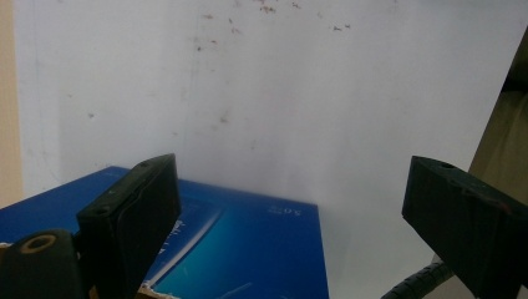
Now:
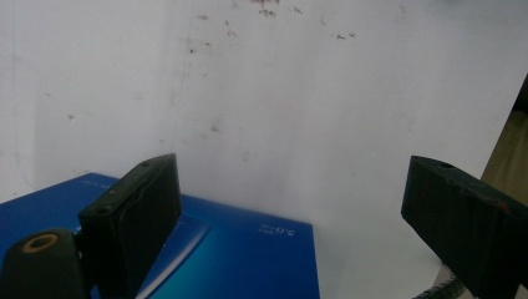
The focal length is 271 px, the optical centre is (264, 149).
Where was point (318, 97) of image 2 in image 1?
[318, 86]
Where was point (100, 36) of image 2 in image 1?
[114, 39]
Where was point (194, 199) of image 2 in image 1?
[207, 186]
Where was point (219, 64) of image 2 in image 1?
[225, 59]
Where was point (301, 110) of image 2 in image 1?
[303, 99]
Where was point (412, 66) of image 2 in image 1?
[405, 53]
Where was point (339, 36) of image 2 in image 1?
[335, 28]
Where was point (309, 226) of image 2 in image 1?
[314, 207]
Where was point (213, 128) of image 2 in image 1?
[222, 120]
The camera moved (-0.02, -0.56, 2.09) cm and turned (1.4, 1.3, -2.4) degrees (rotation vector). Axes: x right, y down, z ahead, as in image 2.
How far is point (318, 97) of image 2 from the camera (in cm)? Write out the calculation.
In image 1: (318, 86)
Lens distortion: small
Corrected for the turn = (318, 86) rotated by (-1.4, -1.3, 2.4) degrees = (314, 95)
Shift in x = 314 - 318 = -4 px, too small to triangulate
Depth by eye ≈ 25.1 cm
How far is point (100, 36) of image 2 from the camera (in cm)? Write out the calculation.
In image 1: (114, 39)
Lens distortion: small
Corrected for the turn = (114, 39) rotated by (-1.4, -1.3, 2.4) degrees = (112, 39)
Shift in x = 112 - 100 = 12 px
Pixels from centre = 112 - 264 = -152 px
Depth = (focal length · move right - pixels from centre · move ahead) / shift = (271 · (-0.02) - (-152) · 2.09) / 12 = (-5.42 - (-317.68)) / 12 = 312.26 / 12 = 26.0 cm
